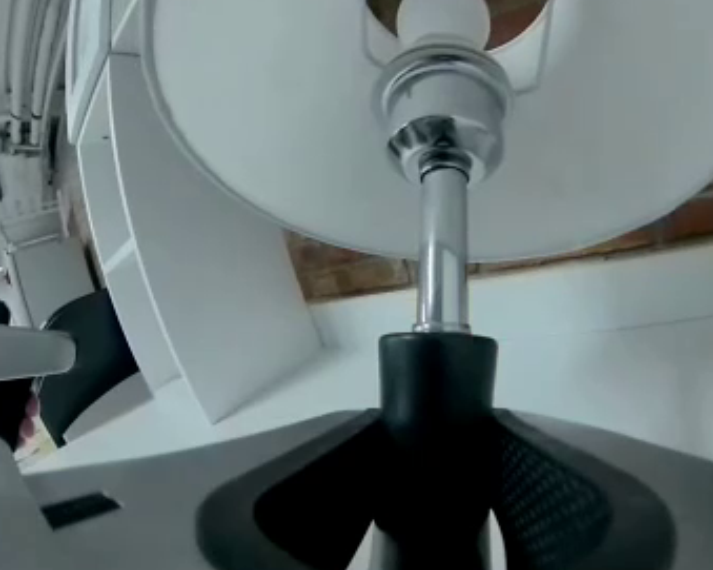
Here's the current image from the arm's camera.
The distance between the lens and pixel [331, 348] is 21.4 in.
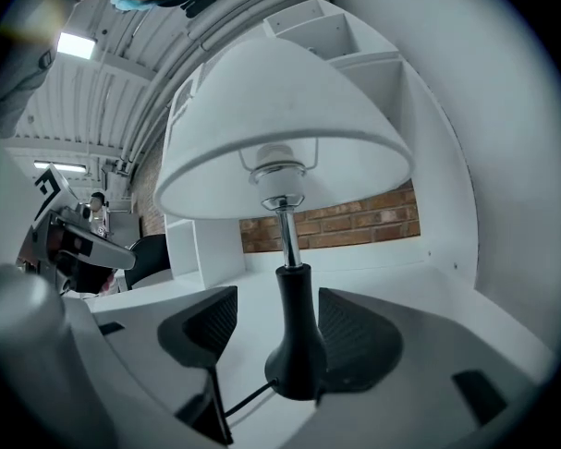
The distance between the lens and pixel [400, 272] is 12.3 in.
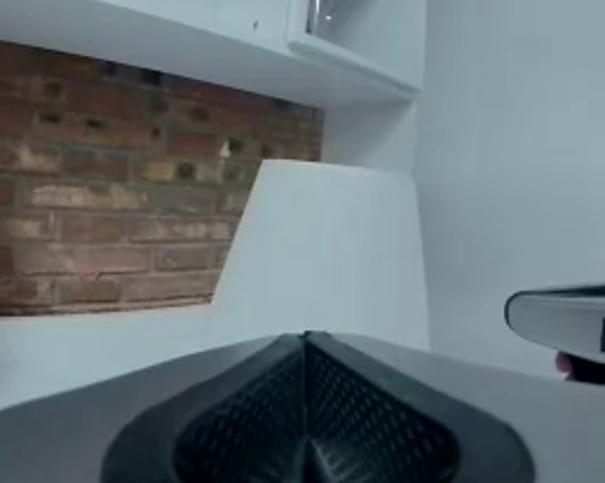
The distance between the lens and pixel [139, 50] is 15.8 in.
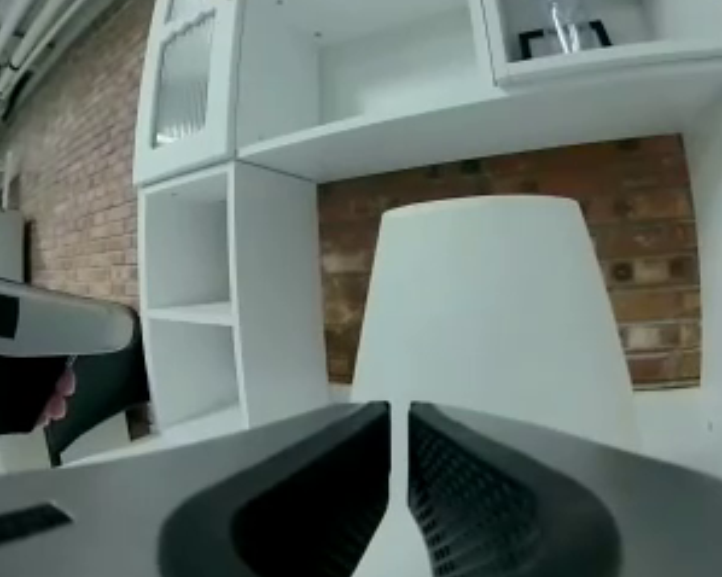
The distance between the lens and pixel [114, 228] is 51.5 in.
